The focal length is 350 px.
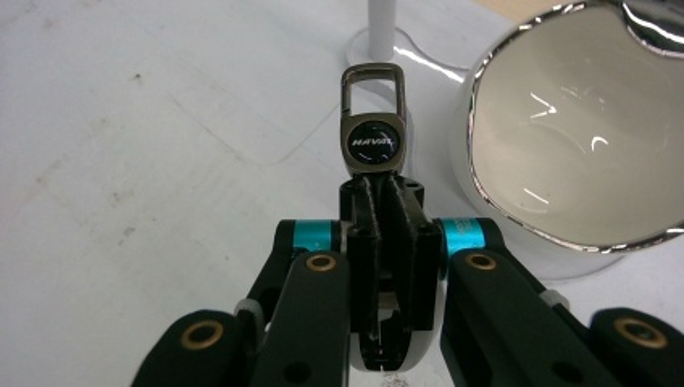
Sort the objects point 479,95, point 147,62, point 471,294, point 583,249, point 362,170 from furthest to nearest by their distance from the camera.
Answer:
point 147,62, point 479,95, point 583,249, point 362,170, point 471,294

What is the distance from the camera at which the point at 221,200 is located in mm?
272

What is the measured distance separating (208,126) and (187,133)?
1.8 centimetres

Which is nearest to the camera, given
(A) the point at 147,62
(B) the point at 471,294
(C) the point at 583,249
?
(B) the point at 471,294

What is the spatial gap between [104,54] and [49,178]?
0.415 ft

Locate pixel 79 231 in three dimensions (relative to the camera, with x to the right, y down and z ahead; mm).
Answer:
(-204, 30, 271)

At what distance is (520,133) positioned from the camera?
250 mm

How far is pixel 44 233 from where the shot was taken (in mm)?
273

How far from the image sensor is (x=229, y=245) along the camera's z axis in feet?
0.85

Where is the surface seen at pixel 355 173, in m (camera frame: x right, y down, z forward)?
(0.005, -0.007, 0.123)

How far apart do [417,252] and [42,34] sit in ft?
1.44

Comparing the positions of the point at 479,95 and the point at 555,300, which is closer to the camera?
the point at 555,300

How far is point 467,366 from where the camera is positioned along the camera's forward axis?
68 mm

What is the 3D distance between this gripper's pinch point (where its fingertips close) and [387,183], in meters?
0.01

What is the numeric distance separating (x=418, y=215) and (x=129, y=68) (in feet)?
1.11

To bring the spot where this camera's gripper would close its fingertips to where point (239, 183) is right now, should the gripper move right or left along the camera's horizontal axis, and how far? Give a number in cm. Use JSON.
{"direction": "left", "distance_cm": 8.9}

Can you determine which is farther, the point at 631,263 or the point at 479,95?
the point at 631,263

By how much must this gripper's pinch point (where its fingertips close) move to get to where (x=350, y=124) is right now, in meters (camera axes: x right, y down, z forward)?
(-0.006, -0.030, 0.007)

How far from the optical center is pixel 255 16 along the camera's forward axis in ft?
1.07

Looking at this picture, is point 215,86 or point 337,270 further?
point 215,86

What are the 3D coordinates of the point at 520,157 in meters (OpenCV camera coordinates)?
(0.127, -0.026, 0.249)

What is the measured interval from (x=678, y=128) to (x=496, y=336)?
221mm

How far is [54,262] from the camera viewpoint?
264mm

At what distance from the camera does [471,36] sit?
30.2 centimetres

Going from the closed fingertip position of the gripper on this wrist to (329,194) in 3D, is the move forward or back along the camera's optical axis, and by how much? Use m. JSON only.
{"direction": "forward", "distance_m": 0.155}

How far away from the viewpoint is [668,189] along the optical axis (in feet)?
0.61

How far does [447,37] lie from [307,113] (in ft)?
0.46
